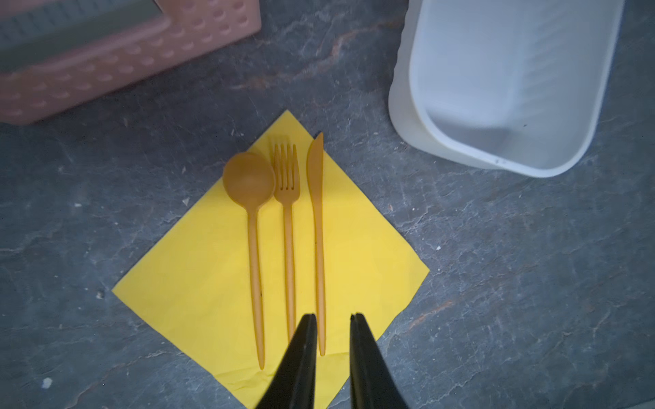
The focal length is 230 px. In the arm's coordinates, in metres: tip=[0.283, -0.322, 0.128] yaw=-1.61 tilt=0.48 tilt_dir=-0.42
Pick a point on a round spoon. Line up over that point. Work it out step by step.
Round spoon: at (249, 176)
Going straight down, the gripper lands at: (305, 254)
Error right in the image ~ -0.046 m
Error up in the image ~ 0.065 m
Image right, in the arm's axes = (cos(yaw), sin(yaw)) = (cos(-1.61), sin(-1.61)) = (-0.039, -0.999)
Image up, in the arm's axes = (-sin(yaw), cos(yaw)) = (0.999, -0.039)
Move = error right * image right + error up * image up = -0.046 * (-0.039, -0.999) + 0.065 * (0.999, -0.039) = (0.067, 0.043) m
Target = tip + move = (0.283, -0.322) + (0.067, 0.043) = (0.350, -0.279) m
Length of the move = sqrt(0.067**2 + 0.043**2) = 0.080 m
Lined up already (within 0.02 m)? 0.080 >= 0.02, so no
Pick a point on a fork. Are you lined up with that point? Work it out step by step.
Fork: at (285, 162)
Going straight down, the gripper lands at: (305, 254)
Error right in the image ~ -0.017 m
Error up in the image ~ 0.077 m
Image right, in the arm's axes = (cos(yaw), sin(yaw)) = (cos(-1.61), sin(-1.61)) = (-0.039, -0.999)
Image up, in the arm's axes = (-sin(yaw), cos(yaw)) = (0.999, -0.039)
Move = error right * image right + error up * image up = -0.017 * (-0.039, -0.999) + 0.077 * (0.999, -0.039) = (0.078, 0.014) m
Target = tip + move = (0.283, -0.322) + (0.078, 0.014) = (0.361, -0.308) m
Length of the move = sqrt(0.078**2 + 0.014**2) = 0.079 m
Lined up (within 0.02 m)? 0.079 >= 0.02, so no
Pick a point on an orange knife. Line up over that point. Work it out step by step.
Orange knife: at (315, 155)
Going straight down, the gripper lands at: (305, 254)
Error right in the image ~ 0.009 m
Error up in the image ~ 0.084 m
Image right, in the arm's axes = (cos(yaw), sin(yaw)) = (cos(-1.61), sin(-1.61)) = (-0.039, -0.999)
Image up, in the arm's axes = (-sin(yaw), cos(yaw)) = (0.999, -0.039)
Move = error right * image right + error up * image up = 0.009 * (-0.039, -0.999) + 0.084 * (0.999, -0.039) = (0.084, -0.012) m
Target = tip + move = (0.283, -0.322) + (0.084, -0.012) = (0.367, -0.334) m
Length of the move = sqrt(0.084**2 + (-0.012)**2) = 0.085 m
Lined up already (within 0.02 m)? 0.085 >= 0.02, so no
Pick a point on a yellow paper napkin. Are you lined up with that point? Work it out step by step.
Yellow paper napkin: at (185, 288)
Going straight down, the gripper lands at: (305, 254)
Error right in the image ~ -0.101 m
Error up in the image ~ -0.022 m
Image right, in the arm's axes = (cos(yaw), sin(yaw)) = (cos(-1.61), sin(-1.61)) = (-0.039, -0.999)
Image up, in the arm's axes = (-sin(yaw), cos(yaw)) = (0.999, -0.039)
Move = error right * image right + error up * image up = -0.101 * (-0.039, -0.999) + (-0.022) * (0.999, -0.039) = (-0.018, 0.102) m
Target = tip + move = (0.283, -0.322) + (-0.018, 0.102) = (0.265, -0.220) m
Length of the move = sqrt((-0.018)**2 + 0.102**2) = 0.104 m
Lined up (within 0.02 m)? 0.104 >= 0.02, so no
